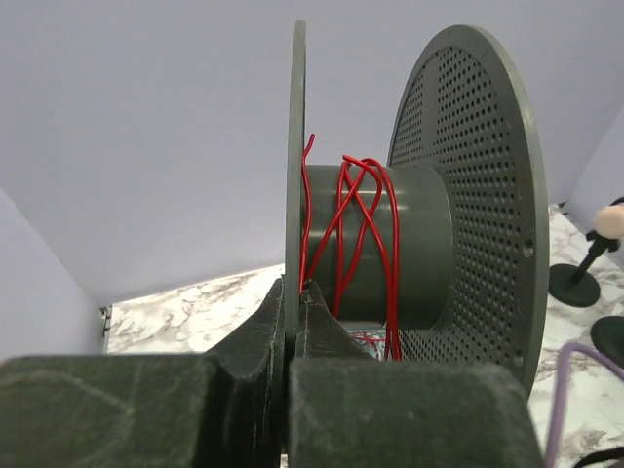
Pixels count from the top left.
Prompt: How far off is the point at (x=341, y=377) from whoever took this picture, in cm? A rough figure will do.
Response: The depth is 3 cm.

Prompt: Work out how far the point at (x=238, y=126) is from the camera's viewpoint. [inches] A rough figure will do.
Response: The point at (x=238, y=126) sits about 25 in away.

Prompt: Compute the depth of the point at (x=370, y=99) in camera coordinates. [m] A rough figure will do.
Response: That's 0.66 m.

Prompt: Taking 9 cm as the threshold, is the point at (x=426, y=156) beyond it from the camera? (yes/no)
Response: yes

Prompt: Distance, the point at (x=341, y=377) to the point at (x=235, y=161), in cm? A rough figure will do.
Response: It's about 68 cm.

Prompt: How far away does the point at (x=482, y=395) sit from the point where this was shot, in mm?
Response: 32 mm from the camera.

